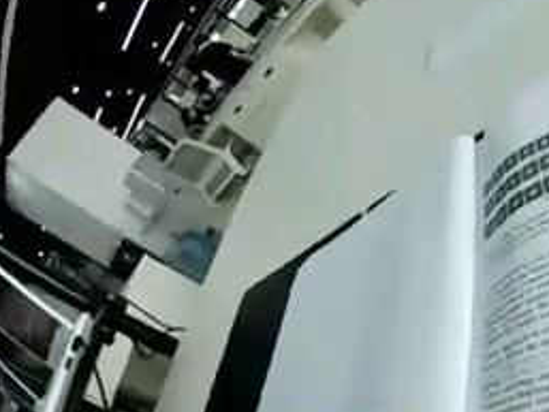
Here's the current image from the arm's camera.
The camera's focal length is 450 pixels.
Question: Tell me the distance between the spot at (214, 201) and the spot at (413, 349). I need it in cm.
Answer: I'd say 332.6 centimeters.

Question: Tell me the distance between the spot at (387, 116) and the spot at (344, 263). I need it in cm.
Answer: I'd say 16.7 centimeters.

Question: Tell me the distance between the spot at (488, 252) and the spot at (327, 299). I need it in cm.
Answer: I'd say 14.3 centimeters.

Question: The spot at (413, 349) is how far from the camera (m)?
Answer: It's about 0.184 meters away.

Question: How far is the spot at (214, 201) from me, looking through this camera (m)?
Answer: It's 3.467 meters away.

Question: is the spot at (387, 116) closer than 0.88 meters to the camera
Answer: yes

